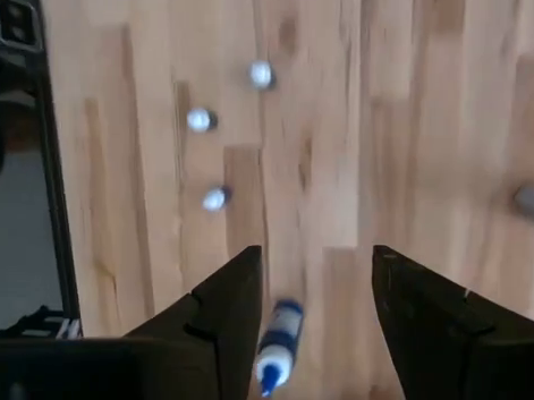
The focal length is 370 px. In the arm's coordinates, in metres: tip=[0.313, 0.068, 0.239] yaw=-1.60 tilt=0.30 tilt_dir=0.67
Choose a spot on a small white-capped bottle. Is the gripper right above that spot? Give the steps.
Small white-capped bottle: pixel (281, 338)
Where the gripper would land: (344, 183)
Offset right in the image ≈ -0.048 m
Offset up in the image ≈ -0.129 m
Image right, in the arm's axes = (cos(yaw), sin(yaw)) = (cos(-1.60), sin(-1.60)) = (-0.029, -1.000)
Image up, in the arm's axes = (-sin(yaw), cos(yaw)) = (1.000, -0.029)
Move = offset right × image right + offset up × image up = -0.048 × (-0.029, -1.000) + (-0.129) × (1.000, -0.029) = (-0.128, 0.052) m
Target = tip + move = (0.313, 0.068) + (-0.128, 0.052) = (0.185, 0.120) m
Length of the move = √((-0.128)² + 0.052²) = 0.138 m
Lined up (within 0.02 m)? 0.138 ≥ 0.02, so no
